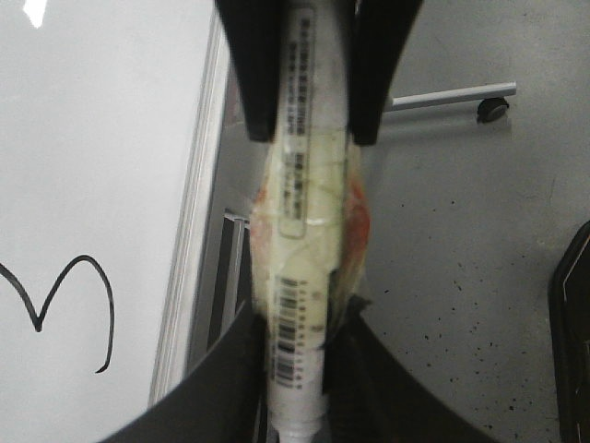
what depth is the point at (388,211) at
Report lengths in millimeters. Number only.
1117
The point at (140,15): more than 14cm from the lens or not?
Yep.
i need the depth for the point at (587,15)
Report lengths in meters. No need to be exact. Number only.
1.08
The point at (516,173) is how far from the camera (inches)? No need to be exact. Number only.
41
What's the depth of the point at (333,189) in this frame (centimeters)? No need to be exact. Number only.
9
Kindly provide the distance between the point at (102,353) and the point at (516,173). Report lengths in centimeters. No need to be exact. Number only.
100
